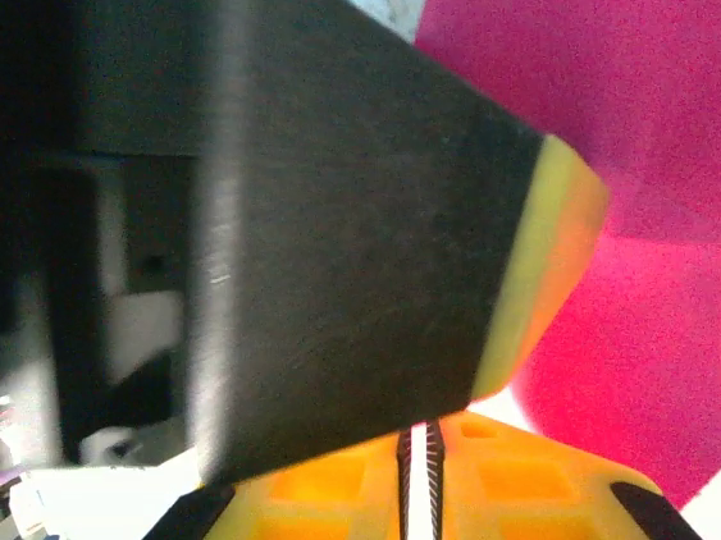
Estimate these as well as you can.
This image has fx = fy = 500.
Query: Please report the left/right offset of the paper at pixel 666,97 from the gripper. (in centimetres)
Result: right 4.1 centimetres
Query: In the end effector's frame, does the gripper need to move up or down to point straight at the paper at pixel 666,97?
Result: up
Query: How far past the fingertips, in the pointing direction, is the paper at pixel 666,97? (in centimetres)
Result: approximately 1.7 centimetres
